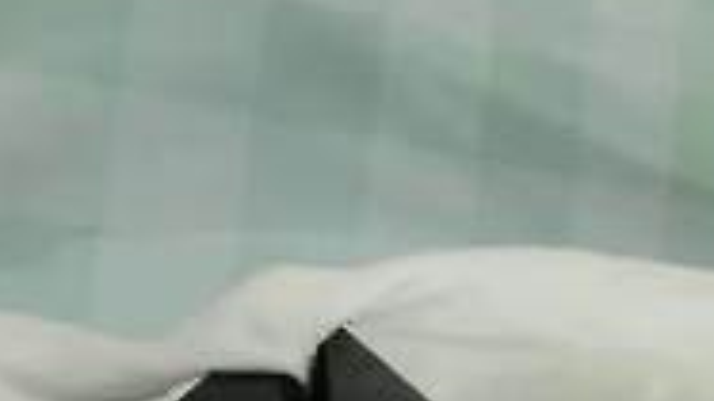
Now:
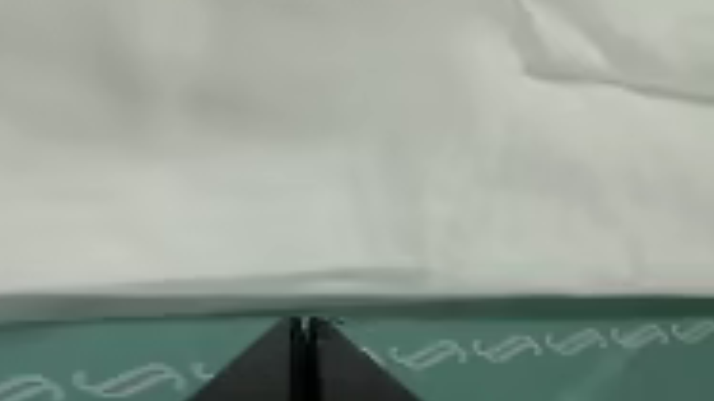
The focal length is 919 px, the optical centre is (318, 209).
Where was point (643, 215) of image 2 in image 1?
out of view
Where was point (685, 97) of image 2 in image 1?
out of view
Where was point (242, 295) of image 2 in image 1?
out of view
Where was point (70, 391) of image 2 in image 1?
out of view
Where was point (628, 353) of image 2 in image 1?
out of view
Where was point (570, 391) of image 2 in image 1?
out of view
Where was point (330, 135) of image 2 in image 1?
out of view
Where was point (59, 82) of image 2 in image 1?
out of view
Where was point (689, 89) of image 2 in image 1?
out of view
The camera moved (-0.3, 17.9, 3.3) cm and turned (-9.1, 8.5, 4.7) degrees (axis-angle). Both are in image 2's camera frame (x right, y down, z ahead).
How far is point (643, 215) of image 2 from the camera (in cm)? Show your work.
In image 1: out of view, so can't triangulate
Depth ~ 36.3 cm
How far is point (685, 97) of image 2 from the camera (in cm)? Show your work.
In image 1: out of view, so can't triangulate
Depth ~ 37.3 cm
